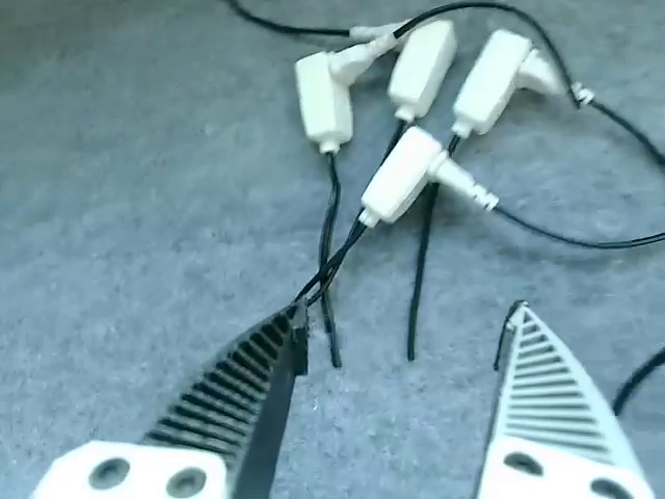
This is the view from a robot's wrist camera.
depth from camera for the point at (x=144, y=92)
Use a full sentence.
The point at (x=144, y=92) sits 33.8 centimeters from the camera.

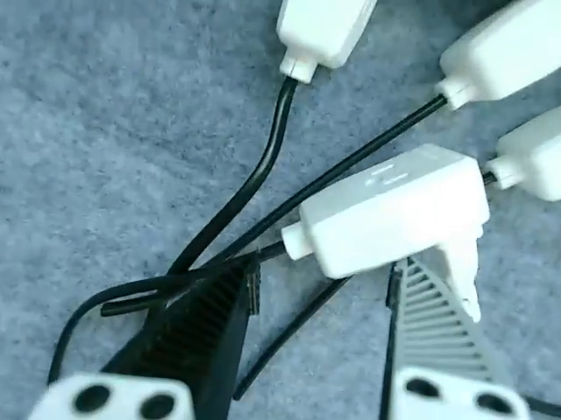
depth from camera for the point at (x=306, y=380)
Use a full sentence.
The point at (x=306, y=380) sits 16.6 centimeters from the camera.

